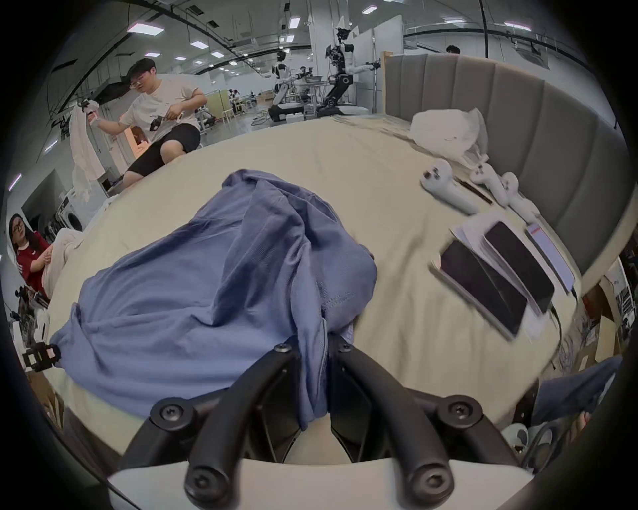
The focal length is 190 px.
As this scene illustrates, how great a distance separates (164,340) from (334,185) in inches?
13.67

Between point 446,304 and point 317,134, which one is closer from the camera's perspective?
point 446,304

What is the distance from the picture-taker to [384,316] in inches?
6.78

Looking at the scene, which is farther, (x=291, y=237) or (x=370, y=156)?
(x=370, y=156)

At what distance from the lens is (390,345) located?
154 millimetres

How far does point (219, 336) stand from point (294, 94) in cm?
446.7

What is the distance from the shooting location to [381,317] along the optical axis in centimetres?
17.2

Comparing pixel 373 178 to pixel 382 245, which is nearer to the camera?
pixel 382 245

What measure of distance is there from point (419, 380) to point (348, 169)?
376mm

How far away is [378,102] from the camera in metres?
2.422

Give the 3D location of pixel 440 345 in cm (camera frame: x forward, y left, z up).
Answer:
(14.5, -11.7, -8.7)

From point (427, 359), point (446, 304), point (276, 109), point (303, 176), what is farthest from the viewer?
point (276, 109)

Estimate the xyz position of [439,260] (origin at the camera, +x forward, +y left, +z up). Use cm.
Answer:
(20.4, -14.8, -0.6)

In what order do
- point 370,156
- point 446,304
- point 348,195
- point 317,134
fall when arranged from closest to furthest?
1. point 446,304
2. point 348,195
3. point 370,156
4. point 317,134

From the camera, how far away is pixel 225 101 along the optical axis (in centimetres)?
423.4

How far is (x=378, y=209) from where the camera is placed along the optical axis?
0.907ft

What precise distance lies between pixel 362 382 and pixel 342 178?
346 millimetres

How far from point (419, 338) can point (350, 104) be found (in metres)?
3.002

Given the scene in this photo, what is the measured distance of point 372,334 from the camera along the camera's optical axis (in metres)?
0.163

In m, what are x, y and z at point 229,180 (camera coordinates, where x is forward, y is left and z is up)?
(0.306, 0.166, 0.138)

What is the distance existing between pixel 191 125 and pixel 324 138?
1.088m

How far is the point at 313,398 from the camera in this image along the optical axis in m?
0.081

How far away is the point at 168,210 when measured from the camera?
1.165ft
